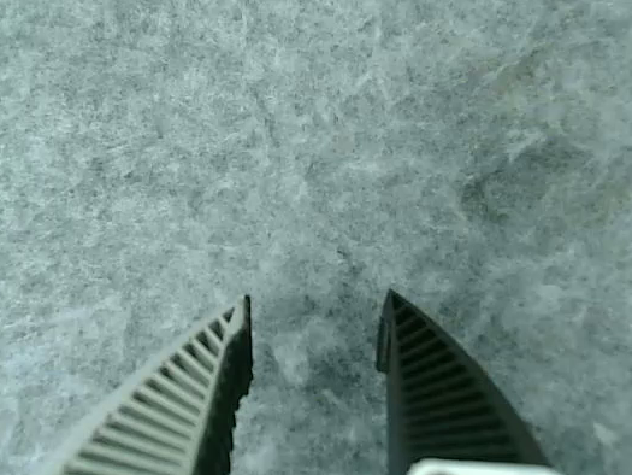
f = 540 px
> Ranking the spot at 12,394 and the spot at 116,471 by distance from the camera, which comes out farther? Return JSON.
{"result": "spot at 12,394"}
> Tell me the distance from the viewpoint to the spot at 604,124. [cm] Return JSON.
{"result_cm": 15.6}
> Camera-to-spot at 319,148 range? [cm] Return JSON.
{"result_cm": 15.4}
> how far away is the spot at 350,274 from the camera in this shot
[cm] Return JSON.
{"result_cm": 14.6}
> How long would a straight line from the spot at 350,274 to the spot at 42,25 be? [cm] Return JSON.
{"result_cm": 11.8}
